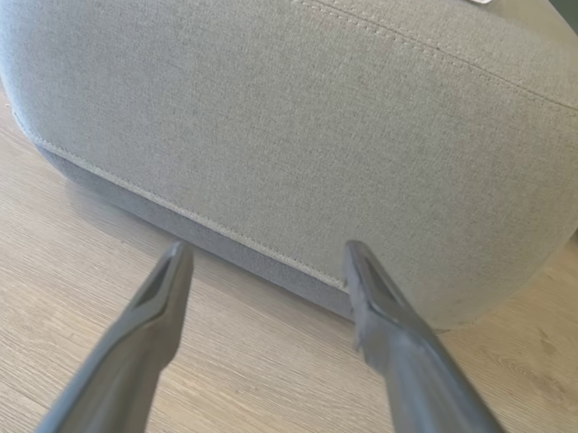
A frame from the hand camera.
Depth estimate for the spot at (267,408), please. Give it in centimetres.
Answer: 40.0 cm.
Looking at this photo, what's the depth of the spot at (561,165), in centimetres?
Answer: 26.6 cm.
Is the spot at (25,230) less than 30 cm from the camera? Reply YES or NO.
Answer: NO.
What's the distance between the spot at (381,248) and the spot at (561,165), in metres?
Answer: 0.145 m.
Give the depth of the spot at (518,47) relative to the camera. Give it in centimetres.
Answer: 26.2 cm.
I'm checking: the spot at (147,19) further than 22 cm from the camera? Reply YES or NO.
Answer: YES.
